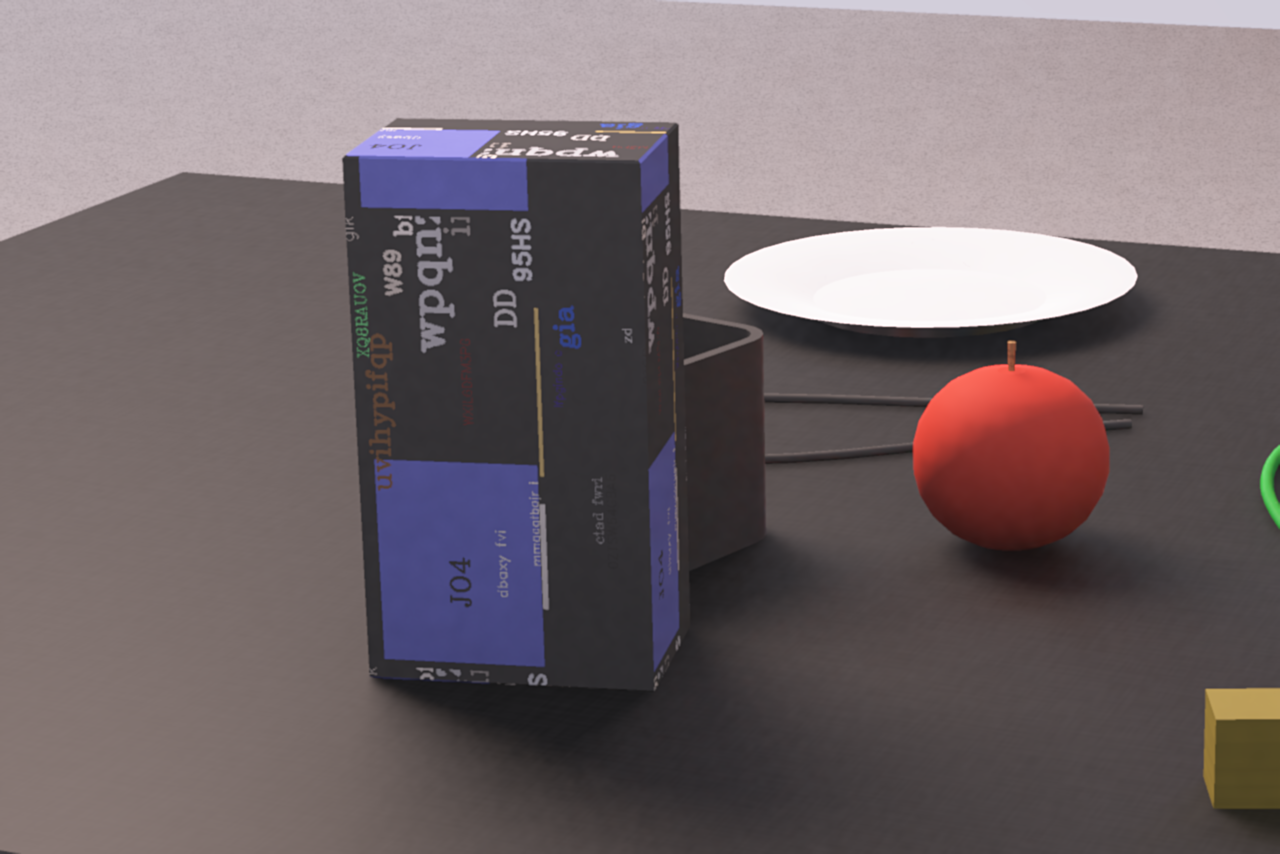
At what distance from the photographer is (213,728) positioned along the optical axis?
1.00m

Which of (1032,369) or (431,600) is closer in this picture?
(431,600)

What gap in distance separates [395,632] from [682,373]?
12.4cm

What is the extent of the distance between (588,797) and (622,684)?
0.277 feet

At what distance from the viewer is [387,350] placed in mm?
1008

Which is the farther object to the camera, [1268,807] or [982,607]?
[982,607]

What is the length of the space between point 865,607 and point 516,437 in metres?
0.15

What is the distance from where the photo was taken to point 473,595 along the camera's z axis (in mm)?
1026

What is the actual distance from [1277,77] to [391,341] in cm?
459.6

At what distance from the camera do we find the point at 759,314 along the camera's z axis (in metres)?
1.47

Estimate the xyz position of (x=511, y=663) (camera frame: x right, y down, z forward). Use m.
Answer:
(-0.040, 0.074, 1.030)

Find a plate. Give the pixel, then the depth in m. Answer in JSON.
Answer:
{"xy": [930, 280], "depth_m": 1.504}

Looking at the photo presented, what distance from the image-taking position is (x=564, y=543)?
101.5 centimetres

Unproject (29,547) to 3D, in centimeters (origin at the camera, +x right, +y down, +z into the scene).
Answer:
(-22.0, 4.3, 117.7)

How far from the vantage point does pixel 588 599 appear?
3.341 ft

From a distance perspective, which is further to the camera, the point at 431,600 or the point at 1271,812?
the point at 431,600

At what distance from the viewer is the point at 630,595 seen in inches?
39.96

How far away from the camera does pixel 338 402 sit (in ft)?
4.42
